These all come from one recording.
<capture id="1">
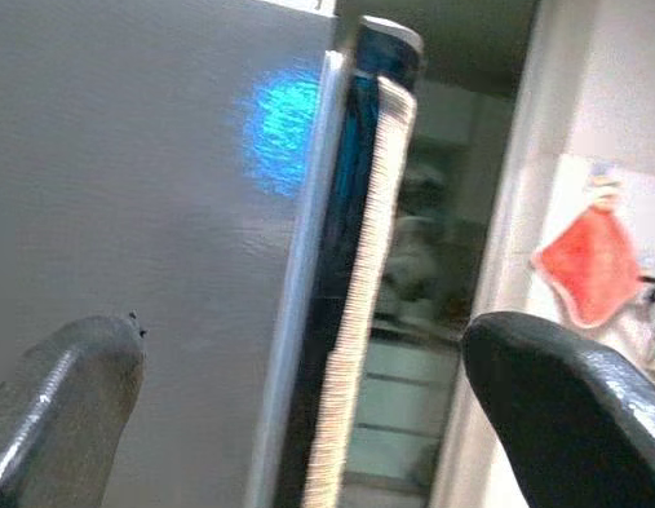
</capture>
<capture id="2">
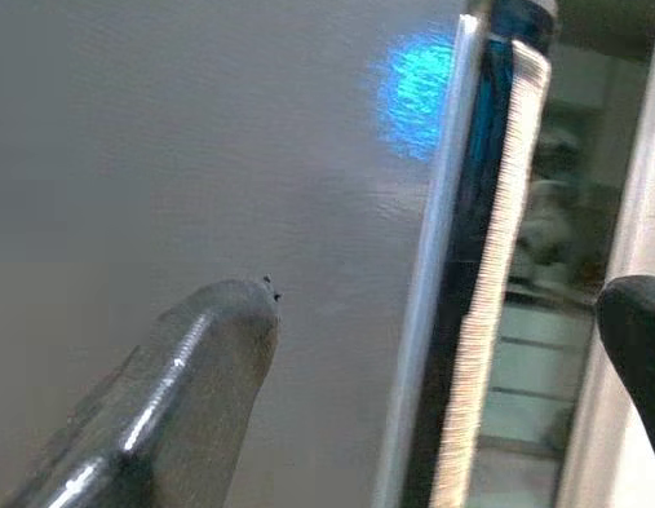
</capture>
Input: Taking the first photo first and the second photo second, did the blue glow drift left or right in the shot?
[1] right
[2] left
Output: 1
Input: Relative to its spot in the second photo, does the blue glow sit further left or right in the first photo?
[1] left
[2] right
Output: 1
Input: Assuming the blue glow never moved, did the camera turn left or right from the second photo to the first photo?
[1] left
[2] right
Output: 2
